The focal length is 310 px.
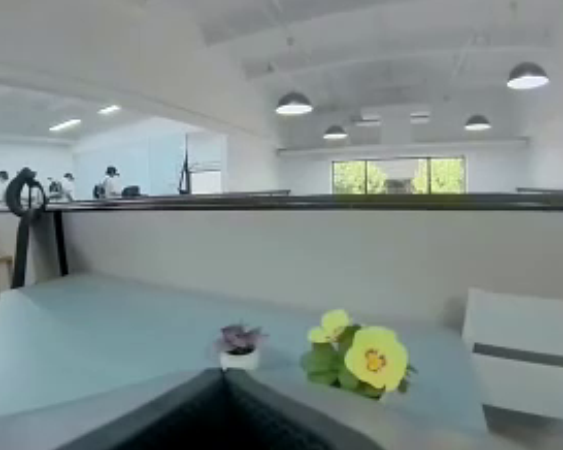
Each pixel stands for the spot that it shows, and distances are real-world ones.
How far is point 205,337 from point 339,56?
17.104ft

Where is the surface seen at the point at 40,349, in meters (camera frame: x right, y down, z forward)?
(-0.453, 0.247, 0.462)

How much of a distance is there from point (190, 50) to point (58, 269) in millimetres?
4266

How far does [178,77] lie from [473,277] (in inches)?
183.14

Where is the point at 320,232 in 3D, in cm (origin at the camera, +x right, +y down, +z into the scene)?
(9.0, 1.6, 71.4)

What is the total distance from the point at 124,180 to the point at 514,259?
551.6 cm

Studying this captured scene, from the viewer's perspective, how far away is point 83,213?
102.1cm

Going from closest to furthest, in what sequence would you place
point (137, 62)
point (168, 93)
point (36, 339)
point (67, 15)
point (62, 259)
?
1. point (36, 339)
2. point (62, 259)
3. point (67, 15)
4. point (137, 62)
5. point (168, 93)

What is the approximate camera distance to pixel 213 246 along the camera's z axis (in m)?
0.822

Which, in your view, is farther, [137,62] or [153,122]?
[153,122]

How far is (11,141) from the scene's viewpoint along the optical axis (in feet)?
13.658

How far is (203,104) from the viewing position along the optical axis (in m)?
4.722

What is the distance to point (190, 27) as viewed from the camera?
159.47 inches

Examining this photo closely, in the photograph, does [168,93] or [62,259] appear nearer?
[62,259]

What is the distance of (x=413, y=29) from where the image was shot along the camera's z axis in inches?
159.58

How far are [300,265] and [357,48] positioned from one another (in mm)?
4977

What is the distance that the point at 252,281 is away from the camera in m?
0.789

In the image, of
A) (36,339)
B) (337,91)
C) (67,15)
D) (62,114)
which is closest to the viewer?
(36,339)

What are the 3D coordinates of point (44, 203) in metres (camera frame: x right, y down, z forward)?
(-0.936, -0.084, 1.012)

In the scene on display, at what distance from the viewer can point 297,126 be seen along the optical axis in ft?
20.653

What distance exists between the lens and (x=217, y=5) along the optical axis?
3.659 metres

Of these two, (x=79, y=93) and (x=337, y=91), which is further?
(x=337, y=91)

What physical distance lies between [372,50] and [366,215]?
16.227ft
